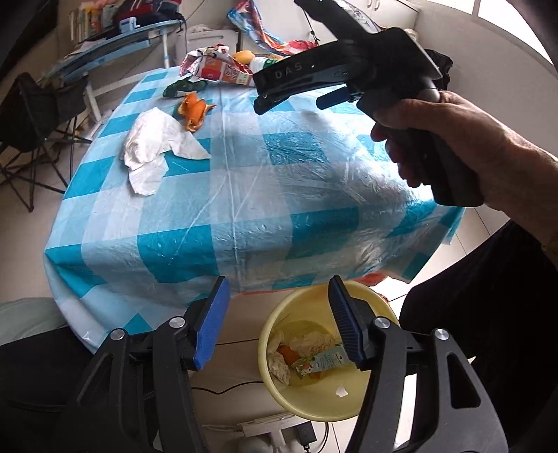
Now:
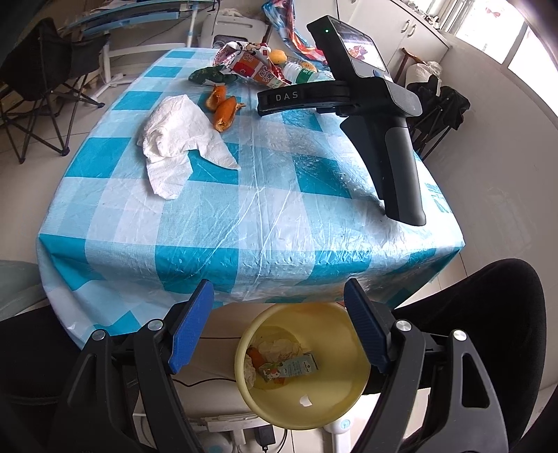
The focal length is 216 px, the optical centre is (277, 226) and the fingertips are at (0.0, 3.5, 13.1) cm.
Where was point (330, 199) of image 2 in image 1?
[305, 165]
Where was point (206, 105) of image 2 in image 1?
[179, 113]
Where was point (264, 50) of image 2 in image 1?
[222, 49]
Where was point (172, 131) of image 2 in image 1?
[147, 140]
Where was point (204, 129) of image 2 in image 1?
[177, 132]
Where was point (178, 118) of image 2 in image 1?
[152, 128]
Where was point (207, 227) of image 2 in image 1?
[181, 211]
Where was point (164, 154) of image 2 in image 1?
[142, 160]
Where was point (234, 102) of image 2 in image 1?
[203, 104]
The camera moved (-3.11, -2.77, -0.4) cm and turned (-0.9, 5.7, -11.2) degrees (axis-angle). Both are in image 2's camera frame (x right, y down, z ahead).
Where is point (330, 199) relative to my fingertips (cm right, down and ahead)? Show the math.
Match in image 1: (305, 165)
Lens distortion: small
Corrected for the turn = (305, 165) rotated by (0.9, -5.7, 11.2) degrees = (295, 166)
Shift in x = 295 − 330 = -35 px
Pixels from centre = 295 − 277 = 18 px
Depth = (focal length × move right − pixels from centre × move ahead) / shift = (216 × (-3.11) − 18 × (-0.4)) / (-35) = (-671.76 − (-7.2)) / (-35) = -664.56 / (-35) = 19.0 cm
Right of the camera ≈ 4.8 cm
Down from the camera ≈ -2.5 cm
Offset = (right, down, depth) − fingertips = (4.8, -2.5, 19.0) − (0.0, 3.5, 13.1) = (4.8, -6.0, 5.9) cm
Would closing now pinch that exact spot? no
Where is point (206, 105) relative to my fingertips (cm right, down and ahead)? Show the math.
Match in image 1: (179, 113)
Lens distortion: too large to triangulate
Depth by eye ≈ 20.5 cm
Right of the camera ≈ -7.9 cm
Down from the camera ≈ -13.6 cm
Offset = (right, down, depth) − fingertips = (-7.9, -13.6, 20.5) − (0.0, 3.5, 13.1) = (-7.9, -17.1, 7.4) cm
Would closing now pinch that exact spot? no
